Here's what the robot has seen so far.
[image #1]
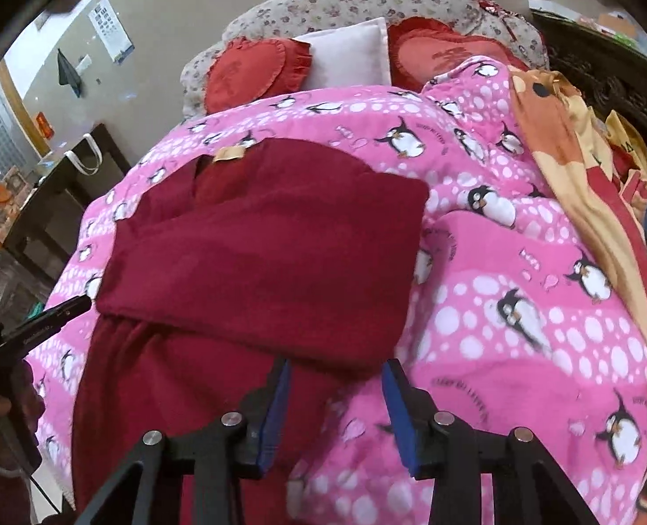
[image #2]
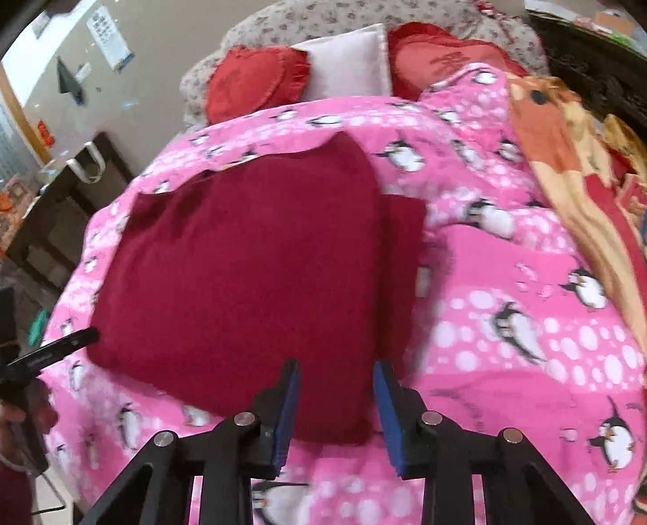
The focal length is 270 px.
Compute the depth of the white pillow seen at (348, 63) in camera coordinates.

0.610 metres.

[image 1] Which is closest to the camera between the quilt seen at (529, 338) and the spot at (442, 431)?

The spot at (442, 431).

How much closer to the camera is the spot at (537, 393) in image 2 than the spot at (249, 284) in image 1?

0.076 metres.

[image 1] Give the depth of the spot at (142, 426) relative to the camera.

0.167 metres.

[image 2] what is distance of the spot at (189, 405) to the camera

0.189 metres.

